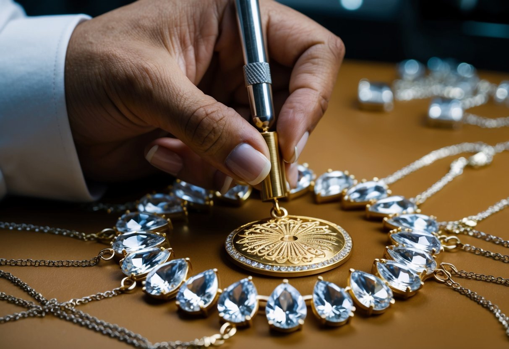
Operator: The gold pendant, length end to end?
Robot: ~4.0 cm.
Operator: What's the camera's distance to the pear-shaped gemstone located at column 136, row 241?
Robot: ~23.2 cm.
Operator: How long is the pear-shaped gemstone located at column 136, row 241, measured along its longest visible side?
Robot: ~1.7 cm.
